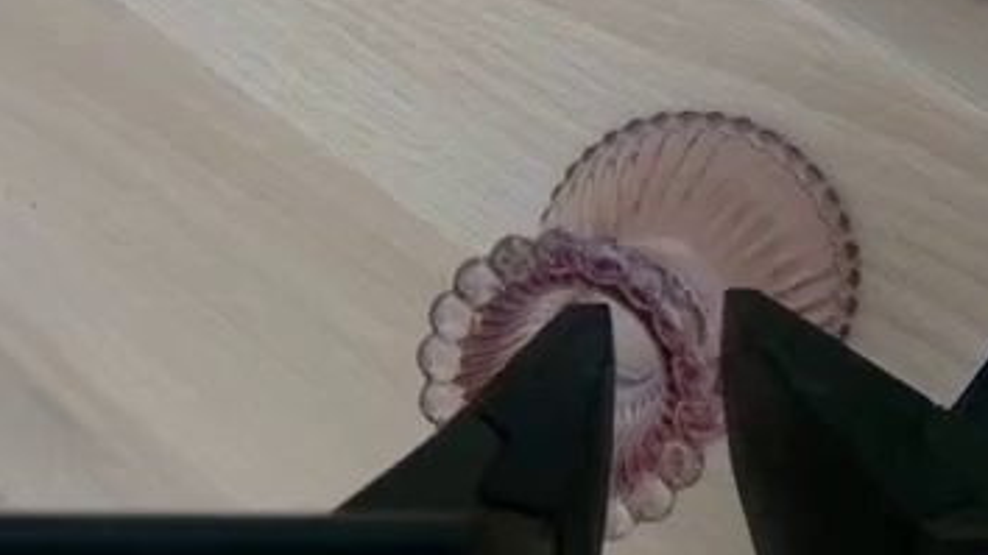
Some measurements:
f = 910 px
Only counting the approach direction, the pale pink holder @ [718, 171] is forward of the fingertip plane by 7.1 cm.
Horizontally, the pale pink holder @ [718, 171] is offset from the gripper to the right.
